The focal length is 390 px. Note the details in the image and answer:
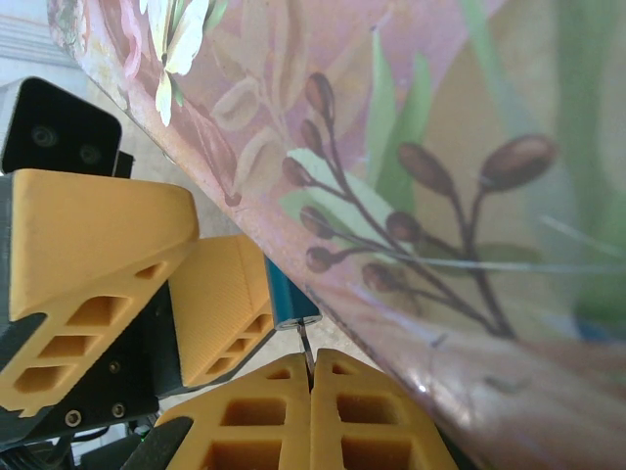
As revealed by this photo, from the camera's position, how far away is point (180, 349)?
142 millimetres

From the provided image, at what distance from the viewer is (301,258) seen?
0.070 m

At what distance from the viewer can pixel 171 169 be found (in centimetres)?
29.5

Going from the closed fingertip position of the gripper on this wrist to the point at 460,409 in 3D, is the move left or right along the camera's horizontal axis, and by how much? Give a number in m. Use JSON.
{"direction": "right", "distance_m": 0.021}

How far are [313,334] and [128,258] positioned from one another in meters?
0.113

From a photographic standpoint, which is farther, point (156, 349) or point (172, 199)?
point (156, 349)

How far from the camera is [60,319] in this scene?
0.259 ft

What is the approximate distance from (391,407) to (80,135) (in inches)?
6.26

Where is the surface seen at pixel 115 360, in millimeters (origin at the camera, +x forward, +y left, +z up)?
(140, 71, -47)

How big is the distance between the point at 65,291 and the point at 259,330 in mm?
75

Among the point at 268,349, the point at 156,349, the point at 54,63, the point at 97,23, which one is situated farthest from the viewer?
the point at 54,63

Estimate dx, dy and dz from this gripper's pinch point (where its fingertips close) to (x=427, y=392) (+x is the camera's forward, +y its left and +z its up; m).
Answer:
(-0.035, -0.017, 0.009)

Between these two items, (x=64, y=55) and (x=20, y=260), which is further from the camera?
(x=64, y=55)

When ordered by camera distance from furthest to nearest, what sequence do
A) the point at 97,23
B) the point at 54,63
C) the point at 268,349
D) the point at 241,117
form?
the point at 54,63
the point at 268,349
the point at 97,23
the point at 241,117

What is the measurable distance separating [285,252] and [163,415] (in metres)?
0.035

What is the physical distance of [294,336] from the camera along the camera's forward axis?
19.0 centimetres

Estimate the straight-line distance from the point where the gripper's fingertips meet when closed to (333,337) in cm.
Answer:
7.6

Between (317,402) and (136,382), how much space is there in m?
0.104

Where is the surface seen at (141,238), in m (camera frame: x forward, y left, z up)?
(0.083, 0.037, -0.001)

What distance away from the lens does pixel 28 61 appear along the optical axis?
0.501m

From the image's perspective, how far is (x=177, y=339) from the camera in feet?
0.470

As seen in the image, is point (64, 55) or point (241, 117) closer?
point (241, 117)

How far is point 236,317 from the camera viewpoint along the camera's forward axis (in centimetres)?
13.0

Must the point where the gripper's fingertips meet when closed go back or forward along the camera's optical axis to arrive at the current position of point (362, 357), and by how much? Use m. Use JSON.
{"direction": "forward", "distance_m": 0.062}

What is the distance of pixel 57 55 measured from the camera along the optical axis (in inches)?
20.40

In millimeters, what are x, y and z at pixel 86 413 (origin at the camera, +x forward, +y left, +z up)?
(125, 73, -59)

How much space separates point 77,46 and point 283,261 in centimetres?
10.0
